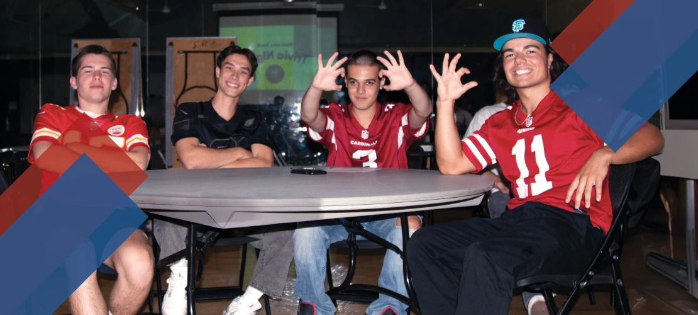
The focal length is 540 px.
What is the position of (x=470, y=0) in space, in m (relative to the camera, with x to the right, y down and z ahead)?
(1.43, -1.84, 6.39)

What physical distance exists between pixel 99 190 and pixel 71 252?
0.86ft

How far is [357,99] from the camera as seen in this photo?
2596mm

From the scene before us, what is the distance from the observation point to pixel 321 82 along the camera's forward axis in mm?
2396

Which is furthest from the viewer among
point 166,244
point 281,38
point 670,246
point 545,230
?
point 281,38

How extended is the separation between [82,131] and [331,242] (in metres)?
1.09

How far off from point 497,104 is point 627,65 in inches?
26.9

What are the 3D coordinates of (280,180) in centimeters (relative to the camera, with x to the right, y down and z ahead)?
(-22, 7, 172)

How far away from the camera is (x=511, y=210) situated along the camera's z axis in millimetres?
1841

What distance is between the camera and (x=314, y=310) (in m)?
2.02

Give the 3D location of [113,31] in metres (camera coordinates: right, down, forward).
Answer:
(-2.71, -1.45, 6.25)

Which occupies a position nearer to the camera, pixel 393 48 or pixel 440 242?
pixel 440 242

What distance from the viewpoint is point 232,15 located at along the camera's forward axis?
250 inches

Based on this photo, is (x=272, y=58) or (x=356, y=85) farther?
(x=272, y=58)

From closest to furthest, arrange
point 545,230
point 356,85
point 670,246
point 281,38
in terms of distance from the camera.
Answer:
point 545,230 → point 356,85 → point 670,246 → point 281,38

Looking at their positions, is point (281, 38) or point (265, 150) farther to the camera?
point (281, 38)

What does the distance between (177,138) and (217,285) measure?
1.10 meters

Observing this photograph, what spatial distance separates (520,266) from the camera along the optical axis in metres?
1.48

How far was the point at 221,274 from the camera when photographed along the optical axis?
3.58 metres

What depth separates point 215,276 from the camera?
11.6ft

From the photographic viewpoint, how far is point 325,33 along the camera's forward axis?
6.36 metres

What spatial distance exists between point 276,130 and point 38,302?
464 cm

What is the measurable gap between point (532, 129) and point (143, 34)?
5.55m
